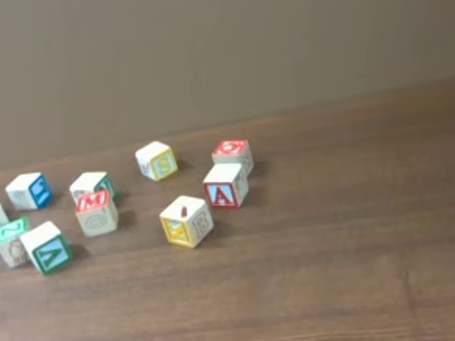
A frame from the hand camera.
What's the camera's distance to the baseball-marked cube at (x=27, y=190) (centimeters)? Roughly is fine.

55

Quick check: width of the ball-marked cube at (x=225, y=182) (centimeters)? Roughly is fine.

4

